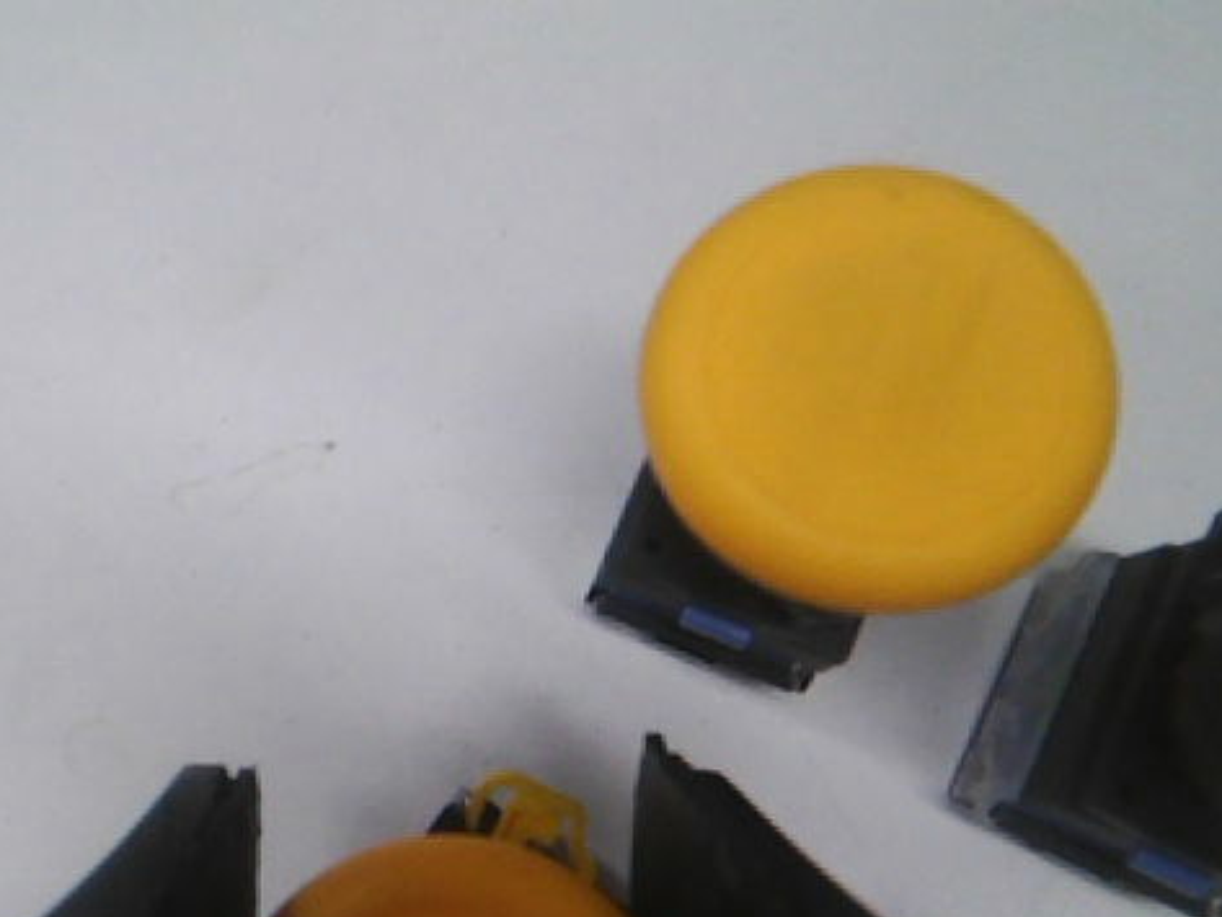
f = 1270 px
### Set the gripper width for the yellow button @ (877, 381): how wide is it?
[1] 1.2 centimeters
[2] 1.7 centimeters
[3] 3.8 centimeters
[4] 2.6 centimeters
3

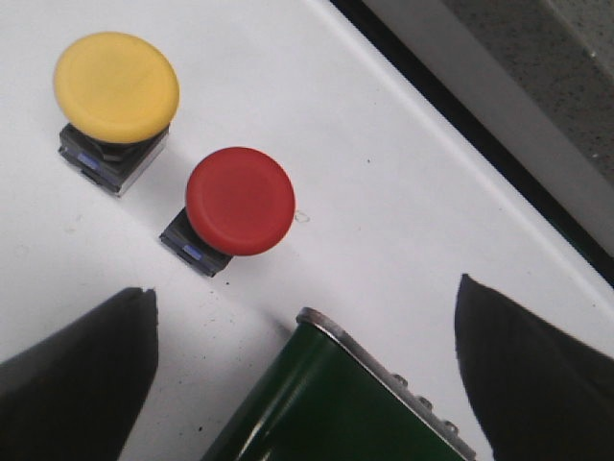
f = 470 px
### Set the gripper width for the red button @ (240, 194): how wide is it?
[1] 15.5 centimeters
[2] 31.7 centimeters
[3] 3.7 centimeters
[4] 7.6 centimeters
3

